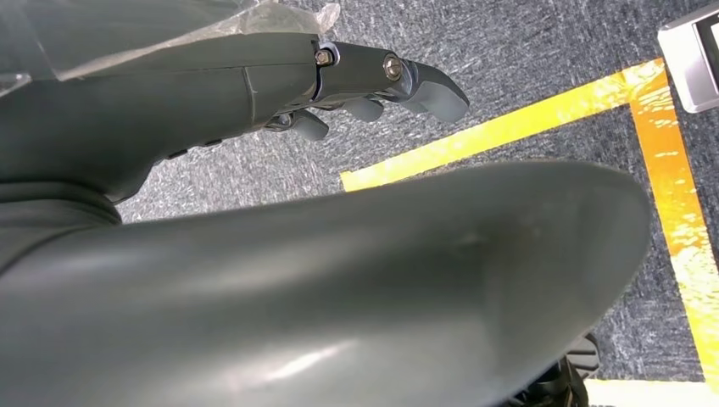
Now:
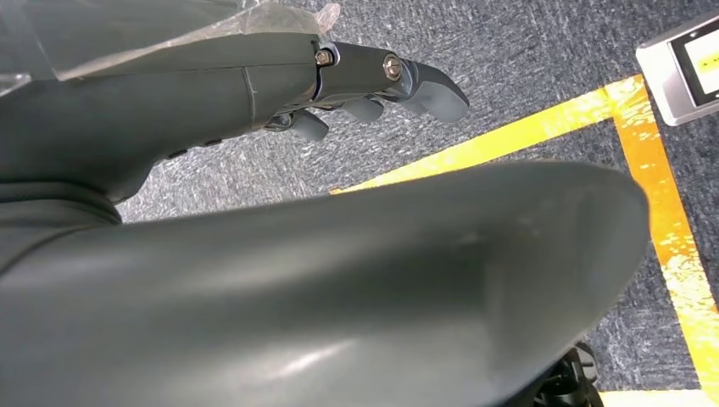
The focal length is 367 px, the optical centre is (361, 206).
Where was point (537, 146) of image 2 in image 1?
[548, 132]
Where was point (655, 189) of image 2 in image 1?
[670, 179]
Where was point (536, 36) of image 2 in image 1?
[552, 17]
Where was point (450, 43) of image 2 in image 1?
[463, 24]
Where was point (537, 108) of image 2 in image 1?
[551, 93]
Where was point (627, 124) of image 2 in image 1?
[644, 110]
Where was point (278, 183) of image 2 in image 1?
[290, 164]
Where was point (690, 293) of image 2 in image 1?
[700, 286]
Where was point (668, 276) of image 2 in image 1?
[678, 268]
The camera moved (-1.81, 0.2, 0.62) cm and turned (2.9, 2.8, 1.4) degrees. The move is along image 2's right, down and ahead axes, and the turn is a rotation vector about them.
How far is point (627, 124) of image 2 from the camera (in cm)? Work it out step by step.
Match in image 1: (644, 110)
Lens distortion: small
Without the rotation = (644, 110) rotated by (-2.9, -2.8, -1.4) degrees = (611, 126)
Parallax in x = 611 - 627 = -16 px
Pixels from centre = 611 - 361 = 250 px
Depth = (focal length * move right - pixels from centre * move ahead) / parallax = (367 * (-1.81) - 250 * 0.62) / (-16) = (-664.27 - 155) / (-16) = -819.27 / (-16) = 51.2 cm
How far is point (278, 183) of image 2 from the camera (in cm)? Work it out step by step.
Match in image 1: (290, 164)
Lens distortion: small
Without the rotation = (290, 164) rotated by (-2.9, -2.8, -1.4) degrees = (271, 184)
Parallax in x = 271 - 278 = -7 px, too small to triangulate
Depth ~ 81.6 cm
